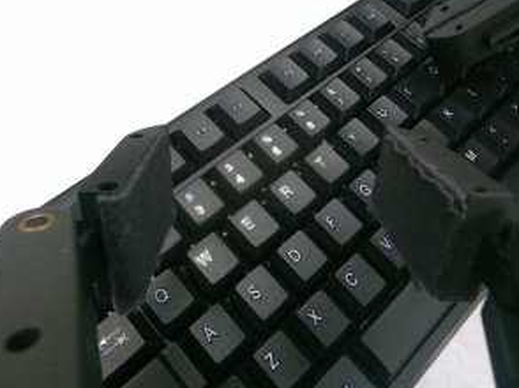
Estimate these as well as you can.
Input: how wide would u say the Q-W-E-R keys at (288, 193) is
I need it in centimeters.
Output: 1.6
